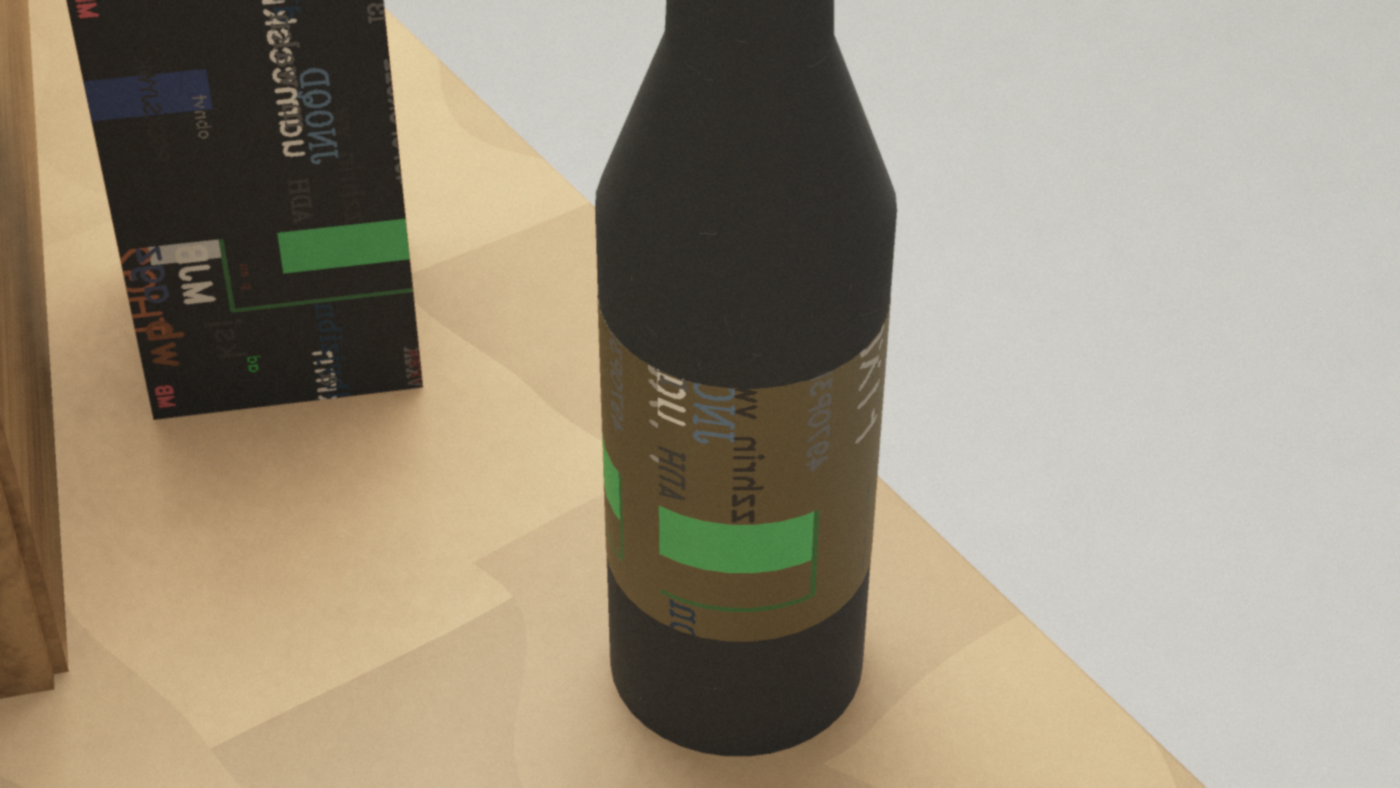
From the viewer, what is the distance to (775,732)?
553 mm

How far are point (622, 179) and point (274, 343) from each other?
0.605 feet

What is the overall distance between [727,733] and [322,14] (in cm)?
18.9

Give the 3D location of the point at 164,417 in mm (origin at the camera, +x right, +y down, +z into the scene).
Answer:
(-139, 6, 636)

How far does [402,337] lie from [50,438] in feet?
0.303

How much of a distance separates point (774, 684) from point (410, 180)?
23.4 centimetres

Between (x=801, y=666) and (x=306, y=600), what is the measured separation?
12.9cm

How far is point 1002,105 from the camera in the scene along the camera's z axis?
1.852m

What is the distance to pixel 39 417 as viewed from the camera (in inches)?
23.64

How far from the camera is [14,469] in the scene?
0.528 metres

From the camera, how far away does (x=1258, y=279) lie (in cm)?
170.6

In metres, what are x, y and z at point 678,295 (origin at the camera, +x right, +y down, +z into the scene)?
(-0.004, -0.019, 0.466)

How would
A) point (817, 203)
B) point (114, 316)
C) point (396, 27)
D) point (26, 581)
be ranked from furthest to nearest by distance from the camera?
point (396, 27), point (114, 316), point (26, 581), point (817, 203)

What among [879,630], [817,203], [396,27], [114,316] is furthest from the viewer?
[396,27]

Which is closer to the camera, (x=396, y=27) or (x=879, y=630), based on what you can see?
(x=879, y=630)

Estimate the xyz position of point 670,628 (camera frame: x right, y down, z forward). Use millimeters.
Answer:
(-6, 51, 533)

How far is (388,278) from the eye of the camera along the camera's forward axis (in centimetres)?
61.8

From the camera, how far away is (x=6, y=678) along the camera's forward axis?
22.23 inches

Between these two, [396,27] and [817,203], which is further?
[396,27]

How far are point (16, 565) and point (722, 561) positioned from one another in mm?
159

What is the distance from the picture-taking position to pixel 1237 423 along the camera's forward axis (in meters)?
1.600

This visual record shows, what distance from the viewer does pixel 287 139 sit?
0.583 m
